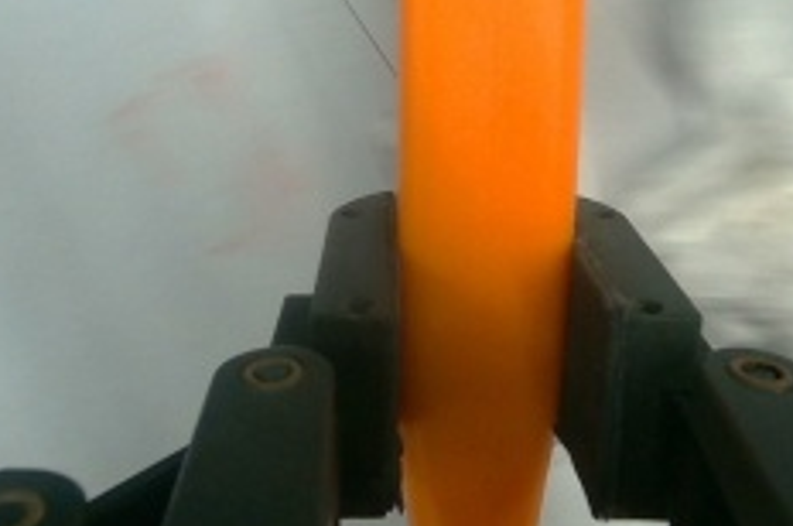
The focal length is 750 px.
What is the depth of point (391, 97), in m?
0.171
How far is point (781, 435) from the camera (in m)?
0.062
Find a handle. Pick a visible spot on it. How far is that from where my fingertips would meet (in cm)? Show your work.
Where the fingertips would meet: pixel (464, 257), depth ≈ 11.2 cm
Handle: pixel (493, 148), depth ≈ 8.7 cm
Ahead = object depth - fingertip depth = 8.7 - 11.2 = -2.5 cm
Right of the fingertips ≈ 0.1 cm
Down from the fingertips ≈ -1.4 cm
Total distance = sqrt(ahead^2 + right^2 + down^2) = sqrt((-2.5)^2 + 0.1^2 + (-1.4)^2) = 2.9 cm
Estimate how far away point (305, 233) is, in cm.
16.6
